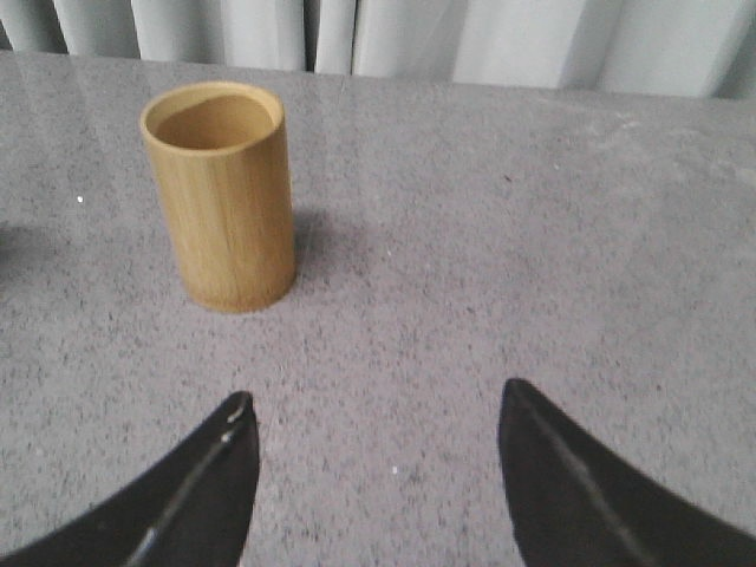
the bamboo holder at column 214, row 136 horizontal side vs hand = Left
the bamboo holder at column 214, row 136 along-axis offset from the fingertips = 28 centimetres
